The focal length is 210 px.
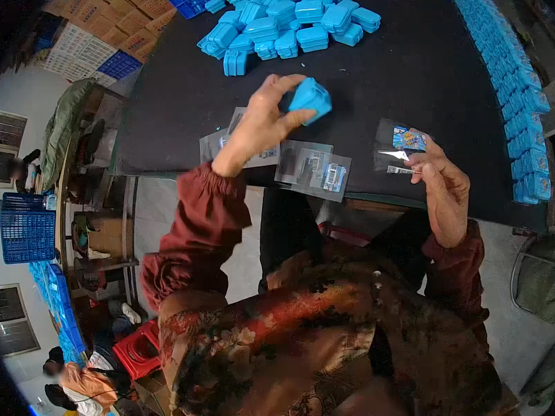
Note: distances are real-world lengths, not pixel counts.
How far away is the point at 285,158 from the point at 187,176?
0.16 m

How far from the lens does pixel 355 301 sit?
0.22m

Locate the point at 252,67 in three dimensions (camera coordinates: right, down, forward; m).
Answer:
(-0.059, -0.302, 0.383)

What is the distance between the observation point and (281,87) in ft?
0.73

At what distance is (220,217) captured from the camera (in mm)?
259

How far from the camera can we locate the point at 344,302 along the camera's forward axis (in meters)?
0.22

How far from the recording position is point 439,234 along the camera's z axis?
0.696ft

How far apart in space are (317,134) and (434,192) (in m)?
0.21

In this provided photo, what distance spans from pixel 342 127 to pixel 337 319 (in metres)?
0.28

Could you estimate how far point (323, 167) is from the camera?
0.33m

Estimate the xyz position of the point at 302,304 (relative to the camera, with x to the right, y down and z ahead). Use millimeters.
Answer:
(26, 106, 214)

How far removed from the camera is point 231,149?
0.23m

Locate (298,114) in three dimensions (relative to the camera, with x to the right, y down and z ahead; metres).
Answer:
(0.025, -0.115, 0.244)

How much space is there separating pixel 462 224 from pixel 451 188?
4.8 centimetres

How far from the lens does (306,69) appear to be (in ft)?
1.13

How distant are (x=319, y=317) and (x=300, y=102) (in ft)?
0.83

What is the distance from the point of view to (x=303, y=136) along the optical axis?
339mm
